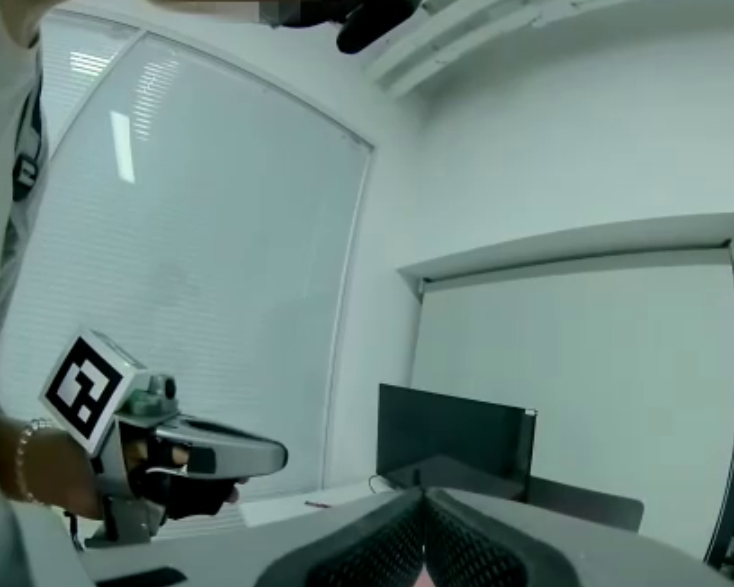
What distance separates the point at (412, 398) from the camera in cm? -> 88.3
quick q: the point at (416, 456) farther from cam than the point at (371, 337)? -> no
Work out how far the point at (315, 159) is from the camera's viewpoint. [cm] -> 131.1
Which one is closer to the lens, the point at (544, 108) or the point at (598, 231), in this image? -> point at (598, 231)
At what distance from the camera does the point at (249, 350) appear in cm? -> 101.2
